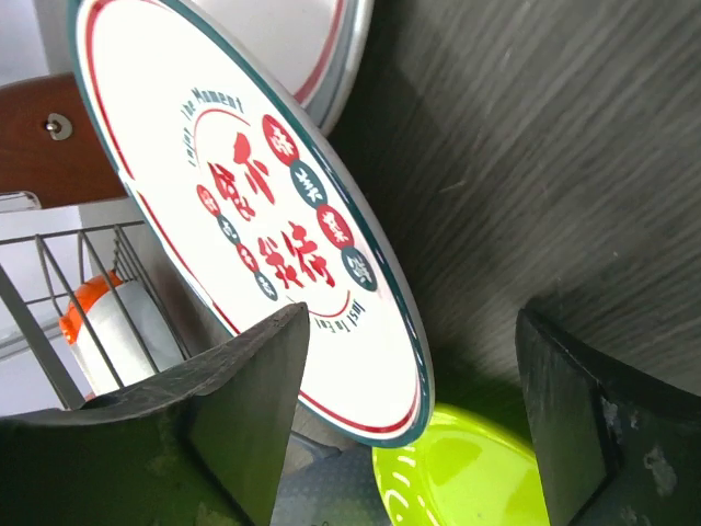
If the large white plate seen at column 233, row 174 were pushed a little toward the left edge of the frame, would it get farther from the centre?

yes

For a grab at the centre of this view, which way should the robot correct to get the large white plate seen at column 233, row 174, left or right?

left

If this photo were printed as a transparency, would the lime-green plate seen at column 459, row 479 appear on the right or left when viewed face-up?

right

